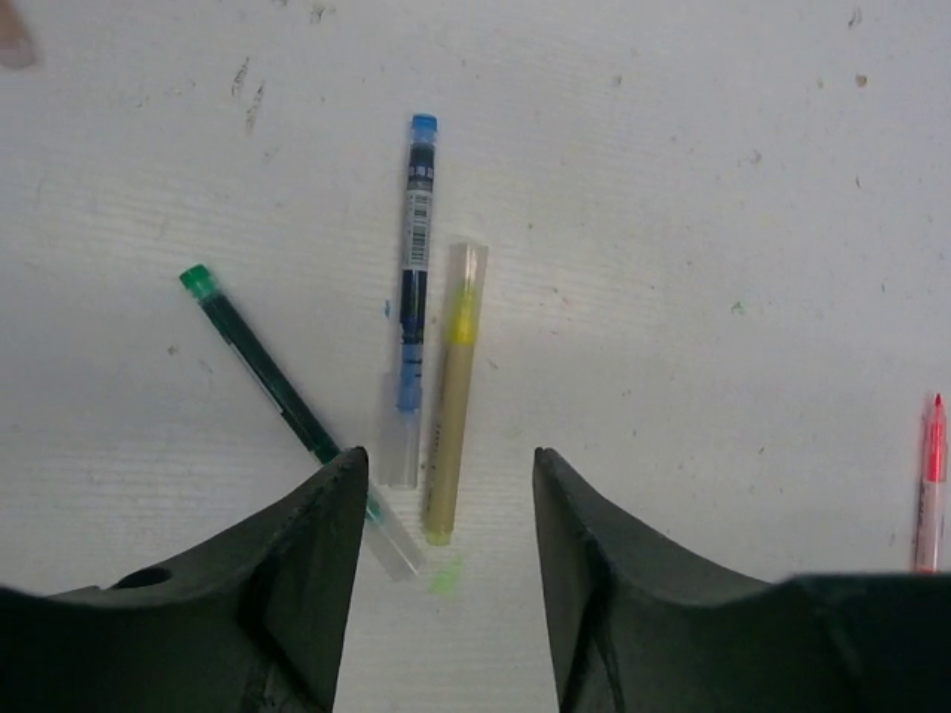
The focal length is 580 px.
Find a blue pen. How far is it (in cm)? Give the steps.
Location: (401, 461)
Opposite edges: (397, 486), (431, 117)
Span in pixels = sqrt((431 - 397)^2 + (486 - 117)^2) = 371 px
Actual span: about 14.2 cm
Distance from the camera = focal length * actual span / span in pixels = 580 * 14.2 / 371 = 22.2 cm
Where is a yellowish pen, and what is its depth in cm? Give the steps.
Location: (467, 259)
Opposite edges: (439, 545), (469, 244)
Span in pixels = sqrt((469 - 439)^2 + (545 - 244)^2) = 302 px
Actual span: about 12.0 cm
Distance from the camera = focal length * actual span / span in pixels = 580 * 12.0 / 302 = 23.0 cm
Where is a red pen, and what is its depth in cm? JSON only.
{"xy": [929, 535], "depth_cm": 30.1}
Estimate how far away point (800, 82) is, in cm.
26.1
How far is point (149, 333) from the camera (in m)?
0.20
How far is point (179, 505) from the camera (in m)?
0.21
